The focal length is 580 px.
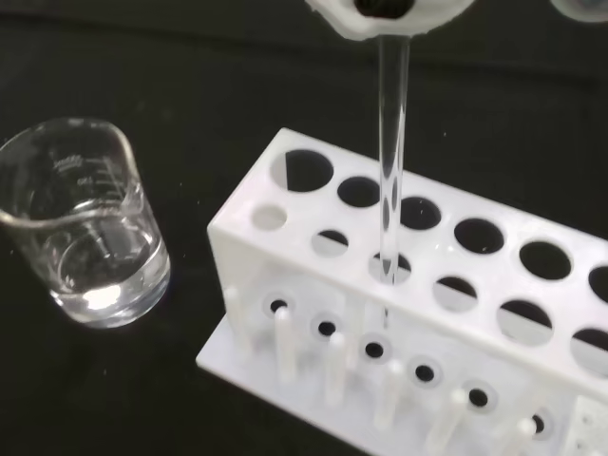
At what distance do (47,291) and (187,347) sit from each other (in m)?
0.095

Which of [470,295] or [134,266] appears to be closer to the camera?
[134,266]

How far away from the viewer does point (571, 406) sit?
29.3cm

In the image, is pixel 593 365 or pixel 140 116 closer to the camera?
pixel 593 365

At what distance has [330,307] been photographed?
335mm

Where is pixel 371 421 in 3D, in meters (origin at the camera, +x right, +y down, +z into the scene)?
(0.033, 0.098, 0.296)

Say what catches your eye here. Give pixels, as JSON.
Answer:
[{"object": "glass rod", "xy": [390, 170]}]

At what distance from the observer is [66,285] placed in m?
0.300

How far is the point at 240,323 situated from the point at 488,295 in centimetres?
11.7

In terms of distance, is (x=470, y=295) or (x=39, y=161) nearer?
(x=39, y=161)

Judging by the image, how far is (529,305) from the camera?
0.336 m

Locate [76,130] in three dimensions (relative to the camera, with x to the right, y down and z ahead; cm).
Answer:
(-11.6, -5.0, 29.5)

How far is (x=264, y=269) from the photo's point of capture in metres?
0.348

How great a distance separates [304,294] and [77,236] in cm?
13.2

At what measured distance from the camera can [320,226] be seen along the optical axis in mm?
261

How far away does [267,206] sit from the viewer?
10.61 inches

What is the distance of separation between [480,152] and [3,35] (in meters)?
0.405

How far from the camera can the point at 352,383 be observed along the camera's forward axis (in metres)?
0.307
